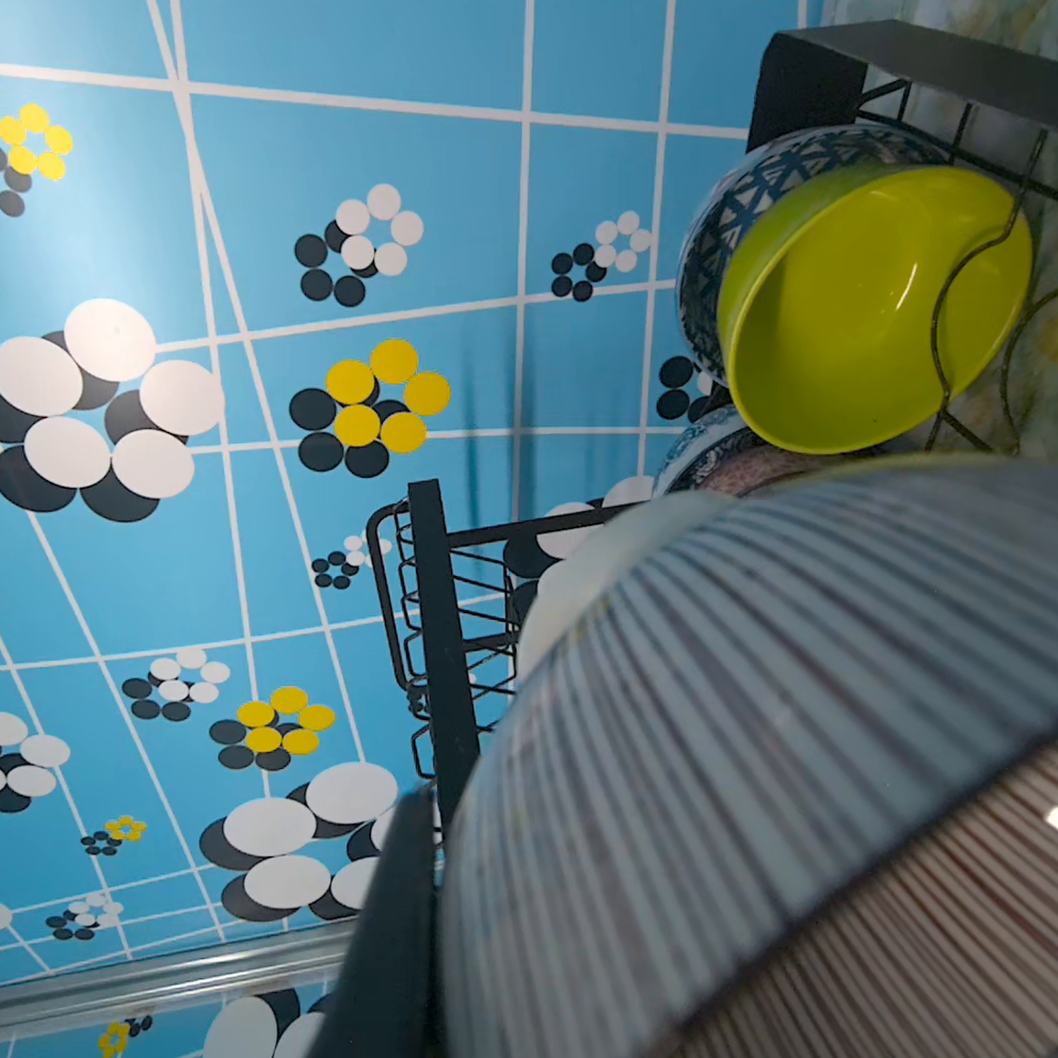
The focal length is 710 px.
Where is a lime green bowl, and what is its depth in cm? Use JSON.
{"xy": [856, 309], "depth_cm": 31.0}
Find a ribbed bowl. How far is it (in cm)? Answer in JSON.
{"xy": [867, 741], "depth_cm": 5.1}
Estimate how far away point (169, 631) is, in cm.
59.0
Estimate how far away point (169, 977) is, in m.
0.805
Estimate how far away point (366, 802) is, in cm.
73.4
